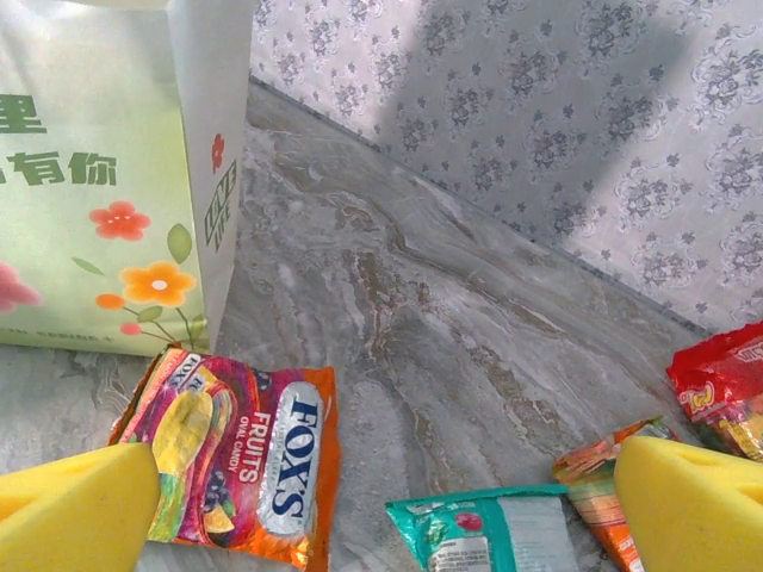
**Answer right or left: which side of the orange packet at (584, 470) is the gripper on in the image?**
left

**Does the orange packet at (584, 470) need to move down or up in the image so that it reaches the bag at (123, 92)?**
up

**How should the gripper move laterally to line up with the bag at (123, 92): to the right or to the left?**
left

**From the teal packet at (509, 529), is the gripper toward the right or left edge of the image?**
left

